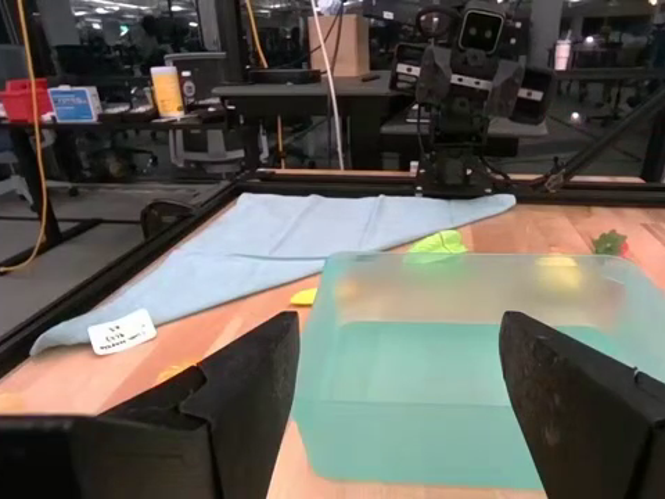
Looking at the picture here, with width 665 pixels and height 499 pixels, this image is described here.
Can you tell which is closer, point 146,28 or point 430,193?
point 430,193

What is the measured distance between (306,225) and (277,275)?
0.149m

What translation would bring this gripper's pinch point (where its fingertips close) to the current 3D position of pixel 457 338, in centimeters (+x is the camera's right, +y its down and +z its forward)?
(9.1, 5.7, 27.0)

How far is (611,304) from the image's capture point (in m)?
0.365

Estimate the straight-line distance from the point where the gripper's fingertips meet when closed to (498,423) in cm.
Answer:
14.7

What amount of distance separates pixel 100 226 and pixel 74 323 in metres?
2.965

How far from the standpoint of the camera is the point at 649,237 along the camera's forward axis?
55.5 centimetres

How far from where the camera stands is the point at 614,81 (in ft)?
10.834

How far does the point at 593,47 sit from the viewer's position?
3.354 m

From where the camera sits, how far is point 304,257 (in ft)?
1.764

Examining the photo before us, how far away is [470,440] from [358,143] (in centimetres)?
90.4

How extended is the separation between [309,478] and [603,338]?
0.893 feet

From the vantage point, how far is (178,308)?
44.4cm

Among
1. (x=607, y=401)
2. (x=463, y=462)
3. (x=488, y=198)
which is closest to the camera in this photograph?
(x=607, y=401)

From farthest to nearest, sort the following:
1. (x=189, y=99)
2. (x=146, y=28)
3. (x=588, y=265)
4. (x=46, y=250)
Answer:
(x=146, y=28) > (x=46, y=250) > (x=189, y=99) > (x=588, y=265)

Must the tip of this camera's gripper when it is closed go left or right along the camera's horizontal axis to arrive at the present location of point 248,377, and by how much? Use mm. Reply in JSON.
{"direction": "left", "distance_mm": 31}

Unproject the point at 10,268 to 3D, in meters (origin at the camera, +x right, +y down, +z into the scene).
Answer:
(-1.727, 0.101, 2.507)

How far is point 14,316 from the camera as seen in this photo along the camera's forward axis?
2041mm

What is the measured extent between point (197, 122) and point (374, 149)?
49.11 inches

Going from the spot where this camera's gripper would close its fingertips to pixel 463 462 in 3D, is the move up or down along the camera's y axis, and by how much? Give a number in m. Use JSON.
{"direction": "down", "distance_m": 0.096}

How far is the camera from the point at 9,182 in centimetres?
355.5

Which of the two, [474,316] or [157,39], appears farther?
[157,39]

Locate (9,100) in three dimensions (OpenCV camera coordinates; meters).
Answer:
(-1.557, -0.719, 2.259)

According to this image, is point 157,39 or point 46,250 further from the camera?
point 157,39

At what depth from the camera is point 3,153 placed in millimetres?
3314

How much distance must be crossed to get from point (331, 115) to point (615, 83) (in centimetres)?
328.6

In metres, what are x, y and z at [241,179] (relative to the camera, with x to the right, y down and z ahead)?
(-0.160, -0.124, 0.813)
